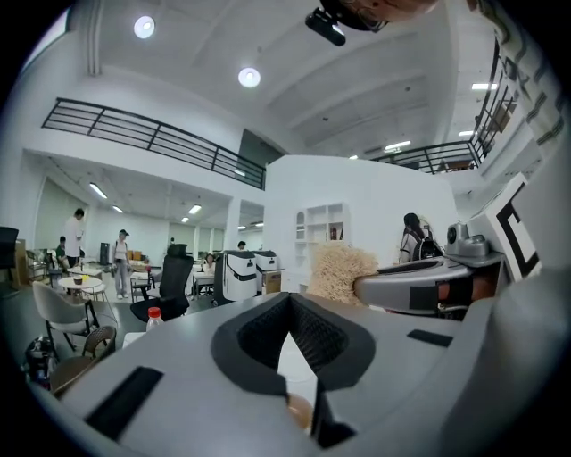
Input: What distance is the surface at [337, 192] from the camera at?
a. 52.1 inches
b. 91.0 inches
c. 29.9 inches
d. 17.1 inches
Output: b
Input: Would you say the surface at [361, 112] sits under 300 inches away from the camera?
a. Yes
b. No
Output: a
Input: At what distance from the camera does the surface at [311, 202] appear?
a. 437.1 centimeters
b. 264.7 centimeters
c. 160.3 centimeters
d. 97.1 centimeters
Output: b
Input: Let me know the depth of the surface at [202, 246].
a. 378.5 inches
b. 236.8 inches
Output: b
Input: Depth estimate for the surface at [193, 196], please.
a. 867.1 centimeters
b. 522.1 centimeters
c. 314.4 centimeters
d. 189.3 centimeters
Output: c
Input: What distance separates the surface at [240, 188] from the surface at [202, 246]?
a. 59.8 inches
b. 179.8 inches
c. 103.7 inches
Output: b
